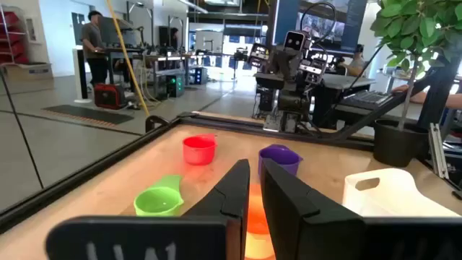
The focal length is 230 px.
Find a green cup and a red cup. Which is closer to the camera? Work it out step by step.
Green cup: pixel (157, 202), depth ≈ 37.1 cm
Red cup: pixel (199, 144), depth ≈ 56.0 cm
Depths: 37.1 < 56.0
Answer: green cup
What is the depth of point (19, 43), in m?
4.86
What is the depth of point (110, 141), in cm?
272.2
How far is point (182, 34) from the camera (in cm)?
459.1
